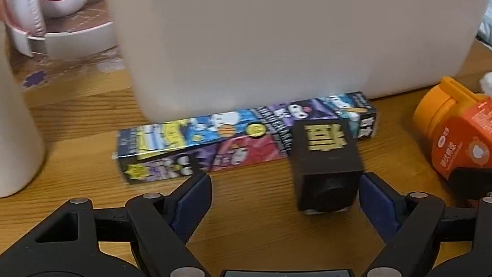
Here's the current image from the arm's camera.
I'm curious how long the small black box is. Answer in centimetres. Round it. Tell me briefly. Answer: The maximum extent of the small black box is roughly 5 centimetres.
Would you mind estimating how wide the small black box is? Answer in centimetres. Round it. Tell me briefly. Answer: The real-world width of the small black box is close to 4 centimetres.
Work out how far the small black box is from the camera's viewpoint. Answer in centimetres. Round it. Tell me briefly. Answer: In this image, the depth of the small black box is roughly 16 centimetres.
